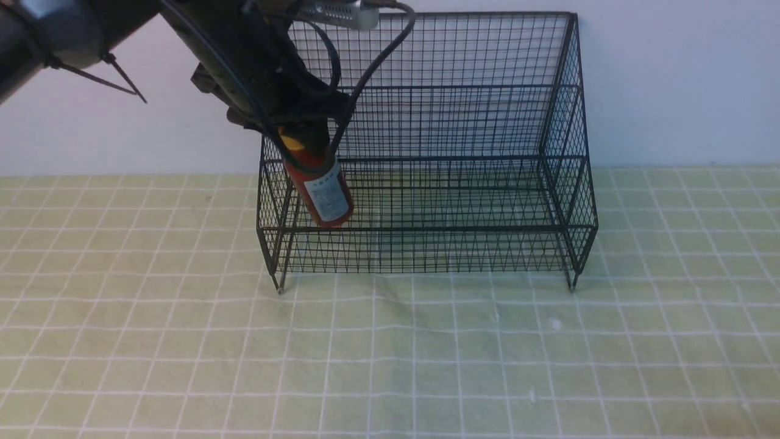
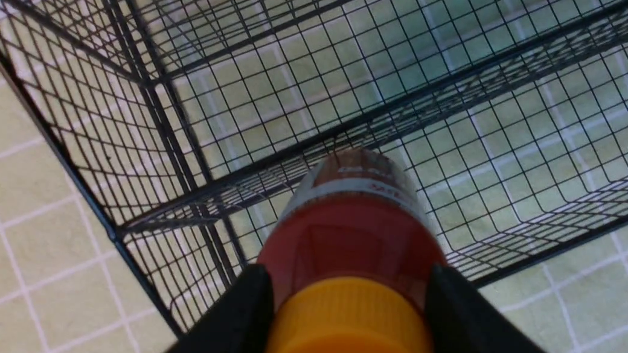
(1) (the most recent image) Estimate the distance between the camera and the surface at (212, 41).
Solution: Approx. 337mm
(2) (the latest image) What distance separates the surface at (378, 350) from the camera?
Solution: Approx. 86mm
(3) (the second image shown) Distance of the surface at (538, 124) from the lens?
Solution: Approx. 336mm
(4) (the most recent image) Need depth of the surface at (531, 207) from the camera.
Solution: Approx. 326mm
